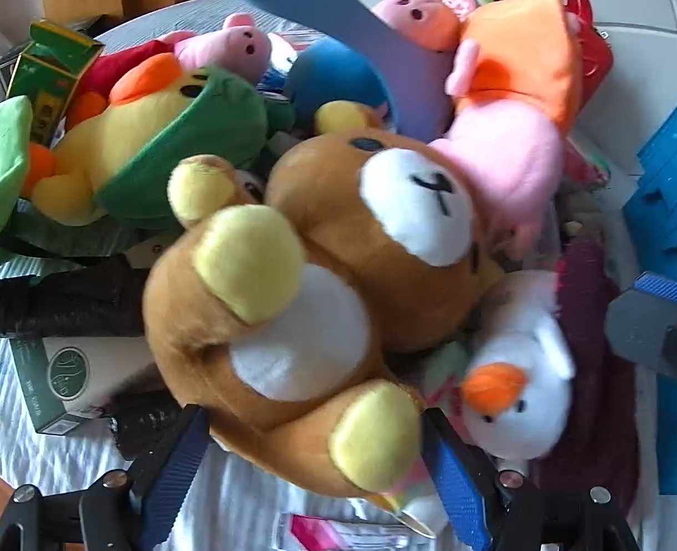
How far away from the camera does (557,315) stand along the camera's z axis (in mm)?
133

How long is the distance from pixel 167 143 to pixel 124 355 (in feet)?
0.37

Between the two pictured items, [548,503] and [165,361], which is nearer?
[548,503]

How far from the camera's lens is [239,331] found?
3.35 inches

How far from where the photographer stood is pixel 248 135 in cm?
16.9

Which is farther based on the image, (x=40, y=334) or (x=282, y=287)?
(x=40, y=334)

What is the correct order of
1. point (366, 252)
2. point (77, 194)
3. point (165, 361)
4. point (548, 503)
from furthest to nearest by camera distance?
point (77, 194)
point (366, 252)
point (165, 361)
point (548, 503)

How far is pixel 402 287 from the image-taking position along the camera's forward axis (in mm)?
128

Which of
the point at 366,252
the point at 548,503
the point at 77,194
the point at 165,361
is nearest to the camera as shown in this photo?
the point at 548,503

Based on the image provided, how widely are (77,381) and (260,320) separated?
14.4cm

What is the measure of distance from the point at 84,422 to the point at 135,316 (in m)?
0.09

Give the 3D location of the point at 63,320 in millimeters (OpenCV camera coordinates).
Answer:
(-141, 18, 133)

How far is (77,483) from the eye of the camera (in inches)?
5.34

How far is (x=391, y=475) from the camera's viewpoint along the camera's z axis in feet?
0.27

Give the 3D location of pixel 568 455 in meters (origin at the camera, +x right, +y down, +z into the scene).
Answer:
(0.109, 0.077, 0.114)

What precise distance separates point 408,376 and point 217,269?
113 millimetres

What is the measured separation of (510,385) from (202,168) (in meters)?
0.13

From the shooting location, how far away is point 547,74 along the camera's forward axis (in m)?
0.15

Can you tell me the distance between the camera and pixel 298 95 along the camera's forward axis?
0.843 feet

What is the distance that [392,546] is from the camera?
160mm

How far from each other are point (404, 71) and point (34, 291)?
254 millimetres

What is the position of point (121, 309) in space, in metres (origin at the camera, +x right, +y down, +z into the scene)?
(-0.107, 0.014, 0.144)

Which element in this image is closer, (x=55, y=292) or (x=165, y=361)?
(x=165, y=361)
